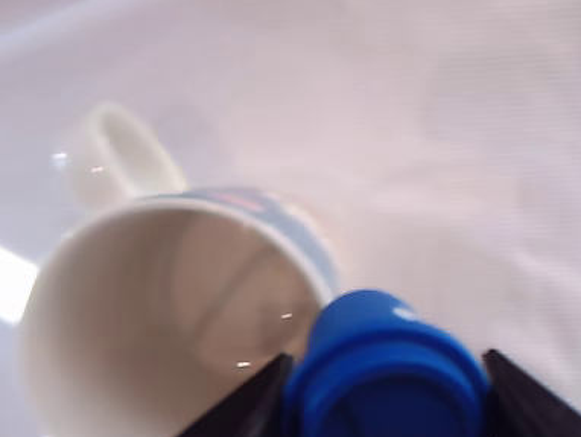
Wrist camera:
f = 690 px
Q: distance camera the table located at 551,93
Answer in inches.
A: 9.1
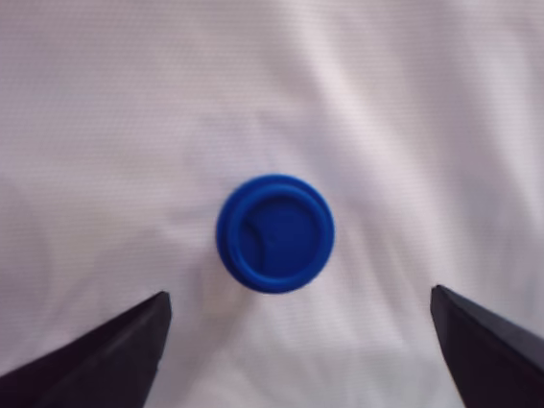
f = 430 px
Q: distance camera the surface at 330,128
Answer in inches.
A: 6.7
